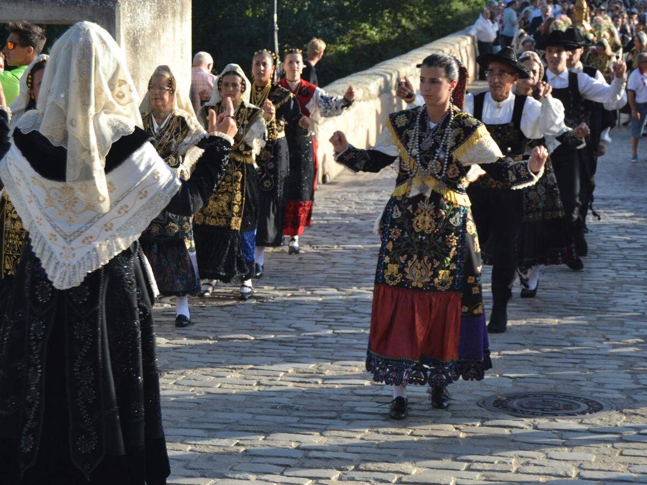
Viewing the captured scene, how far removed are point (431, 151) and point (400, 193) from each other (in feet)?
0.93

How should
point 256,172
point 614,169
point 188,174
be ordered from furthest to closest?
1. point 614,169
2. point 256,172
3. point 188,174

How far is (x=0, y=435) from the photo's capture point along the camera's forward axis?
297 inches

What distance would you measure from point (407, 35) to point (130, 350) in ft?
158

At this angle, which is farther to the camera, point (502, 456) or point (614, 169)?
point (614, 169)

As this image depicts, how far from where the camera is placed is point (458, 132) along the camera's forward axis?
1043 cm

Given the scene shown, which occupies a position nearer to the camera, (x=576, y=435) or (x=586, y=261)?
(x=576, y=435)

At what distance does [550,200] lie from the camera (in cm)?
1538

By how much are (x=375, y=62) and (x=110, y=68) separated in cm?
4685

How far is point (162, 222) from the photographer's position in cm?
1351

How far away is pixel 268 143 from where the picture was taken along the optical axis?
16192mm

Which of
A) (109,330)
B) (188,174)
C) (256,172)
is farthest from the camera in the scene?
(256,172)

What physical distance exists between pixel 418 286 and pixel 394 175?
48.8ft

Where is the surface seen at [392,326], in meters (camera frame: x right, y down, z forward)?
(0.36, 0.44, 10.51)

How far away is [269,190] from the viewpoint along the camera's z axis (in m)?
16.3

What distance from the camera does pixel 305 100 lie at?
17561 mm

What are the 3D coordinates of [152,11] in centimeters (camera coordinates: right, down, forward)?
(-142, -192, 1671)

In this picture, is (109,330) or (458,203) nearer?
(109,330)

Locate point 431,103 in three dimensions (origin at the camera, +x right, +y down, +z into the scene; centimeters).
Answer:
(56, -72, 1050)

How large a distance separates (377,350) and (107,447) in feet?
10.7

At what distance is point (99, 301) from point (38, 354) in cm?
30

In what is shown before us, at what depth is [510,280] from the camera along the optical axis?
13506 mm

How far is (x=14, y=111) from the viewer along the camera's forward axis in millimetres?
10713
